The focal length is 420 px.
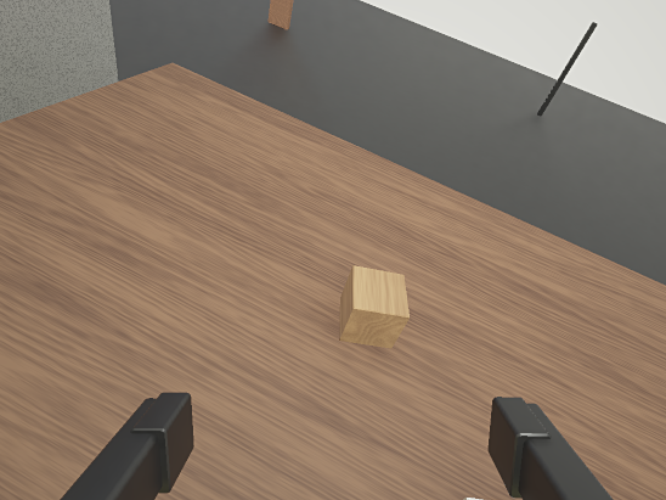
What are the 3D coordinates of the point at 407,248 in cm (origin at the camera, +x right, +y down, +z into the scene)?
(6.0, -0.1, 33.0)

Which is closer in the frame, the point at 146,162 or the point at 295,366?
the point at 295,366

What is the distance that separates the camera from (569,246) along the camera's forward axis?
38.8 cm

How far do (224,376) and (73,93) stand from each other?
42.0cm

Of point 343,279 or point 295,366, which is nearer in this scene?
point 295,366

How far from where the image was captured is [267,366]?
231mm

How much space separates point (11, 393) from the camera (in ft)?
0.64

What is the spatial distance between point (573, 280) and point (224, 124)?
342 millimetres

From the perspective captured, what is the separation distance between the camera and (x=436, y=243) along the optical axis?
0.34m

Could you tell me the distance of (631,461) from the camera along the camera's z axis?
24.0 cm

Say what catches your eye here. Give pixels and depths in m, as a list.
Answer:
- cube (373, 307): 0.234 m

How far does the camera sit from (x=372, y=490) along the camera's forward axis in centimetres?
19.8

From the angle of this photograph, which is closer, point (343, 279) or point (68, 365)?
point (68, 365)

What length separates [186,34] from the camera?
8.346 feet

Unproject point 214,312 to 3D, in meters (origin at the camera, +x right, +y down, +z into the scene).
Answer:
(-0.069, 0.036, 0.248)

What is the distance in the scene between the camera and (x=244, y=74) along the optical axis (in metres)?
2.35

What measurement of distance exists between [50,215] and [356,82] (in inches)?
103.63

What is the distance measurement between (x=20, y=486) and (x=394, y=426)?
165mm
